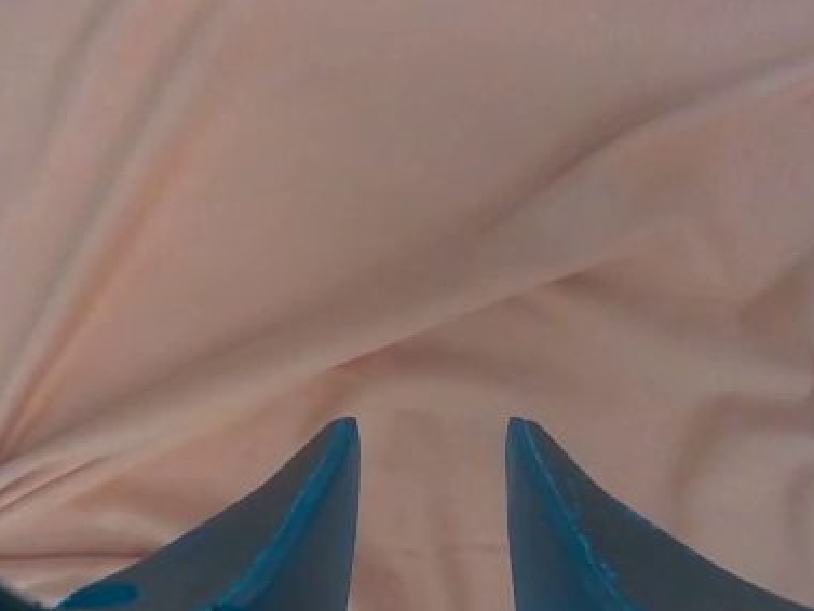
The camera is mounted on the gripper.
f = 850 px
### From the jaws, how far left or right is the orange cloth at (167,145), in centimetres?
Left: 9.8 centimeters

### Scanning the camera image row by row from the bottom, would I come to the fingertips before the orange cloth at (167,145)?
Yes

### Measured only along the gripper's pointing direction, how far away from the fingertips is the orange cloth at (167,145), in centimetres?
17.9 centimeters

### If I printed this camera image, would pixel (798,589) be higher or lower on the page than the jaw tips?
Lower

